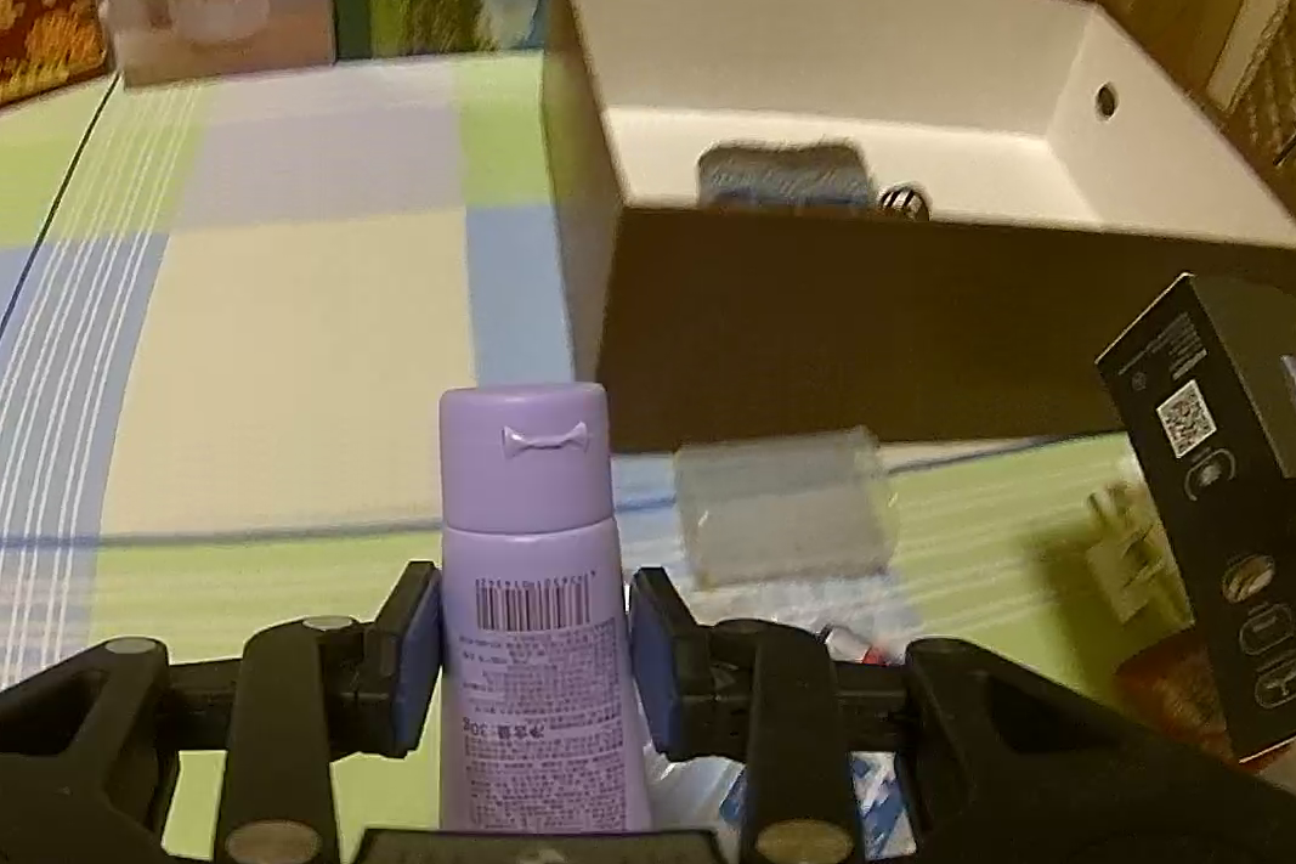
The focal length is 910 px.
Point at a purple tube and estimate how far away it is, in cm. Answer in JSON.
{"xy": [539, 705], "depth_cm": 12.7}
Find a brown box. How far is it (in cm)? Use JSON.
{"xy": [1073, 173], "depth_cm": 49.7}
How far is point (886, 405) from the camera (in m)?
0.328
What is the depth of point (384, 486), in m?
0.327
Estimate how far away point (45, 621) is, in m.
0.275
